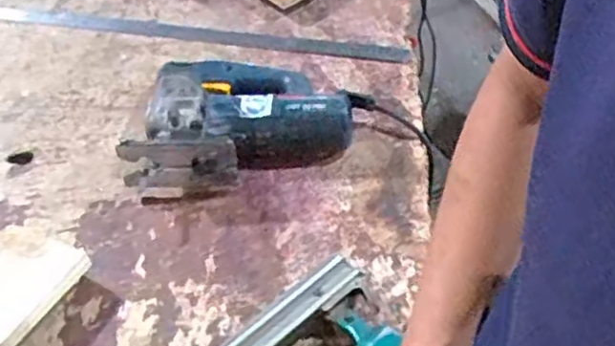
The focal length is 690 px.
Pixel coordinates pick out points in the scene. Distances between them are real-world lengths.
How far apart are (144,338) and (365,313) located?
0.713 ft

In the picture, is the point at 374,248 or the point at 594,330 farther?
the point at 374,248

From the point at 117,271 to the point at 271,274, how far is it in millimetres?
165

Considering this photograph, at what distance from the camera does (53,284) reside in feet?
2.25

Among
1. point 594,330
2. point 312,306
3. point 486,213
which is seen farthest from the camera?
point 312,306

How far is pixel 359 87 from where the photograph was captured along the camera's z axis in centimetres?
89.0

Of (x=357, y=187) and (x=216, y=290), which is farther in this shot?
(x=357, y=187)

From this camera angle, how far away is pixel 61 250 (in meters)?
0.72

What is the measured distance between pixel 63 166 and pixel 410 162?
1.381ft

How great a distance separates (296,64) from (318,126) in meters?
0.16

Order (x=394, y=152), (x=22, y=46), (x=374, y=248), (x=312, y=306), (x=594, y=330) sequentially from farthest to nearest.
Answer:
(x=22, y=46) > (x=394, y=152) > (x=374, y=248) > (x=312, y=306) > (x=594, y=330)

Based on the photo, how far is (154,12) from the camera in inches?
39.95

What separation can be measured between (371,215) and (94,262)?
0.995ft

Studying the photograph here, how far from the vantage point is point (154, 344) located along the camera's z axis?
0.69m

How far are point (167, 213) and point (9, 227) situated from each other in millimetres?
174

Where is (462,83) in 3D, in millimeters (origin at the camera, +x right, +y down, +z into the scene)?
(430, -249, 1909)

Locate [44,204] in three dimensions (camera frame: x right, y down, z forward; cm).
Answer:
(-30.7, 3.6, 80.4)

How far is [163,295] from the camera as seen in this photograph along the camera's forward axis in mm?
717

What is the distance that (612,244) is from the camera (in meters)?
0.28

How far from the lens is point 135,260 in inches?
29.52

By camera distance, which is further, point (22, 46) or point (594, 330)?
point (22, 46)

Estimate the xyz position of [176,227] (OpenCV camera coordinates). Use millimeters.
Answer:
(-146, 59, 769)

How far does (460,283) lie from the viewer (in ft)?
1.51
